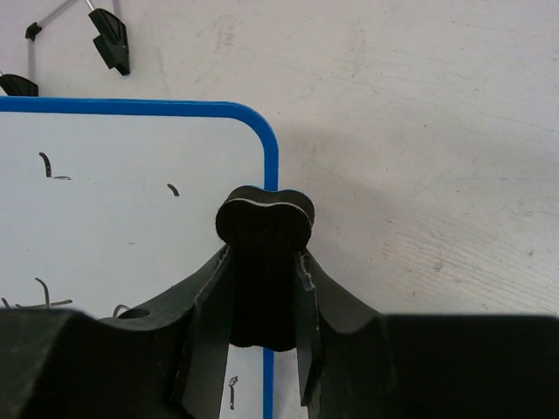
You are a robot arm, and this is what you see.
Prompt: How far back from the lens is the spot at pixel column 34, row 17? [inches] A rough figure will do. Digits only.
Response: 19

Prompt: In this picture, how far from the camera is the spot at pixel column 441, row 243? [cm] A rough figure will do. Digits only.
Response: 20

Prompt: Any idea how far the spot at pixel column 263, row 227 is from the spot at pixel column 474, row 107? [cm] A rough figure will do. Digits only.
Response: 17

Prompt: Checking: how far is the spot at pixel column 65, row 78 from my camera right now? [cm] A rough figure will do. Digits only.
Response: 41

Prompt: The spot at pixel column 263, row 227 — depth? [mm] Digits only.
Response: 133

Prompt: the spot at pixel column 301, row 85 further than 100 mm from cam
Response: yes

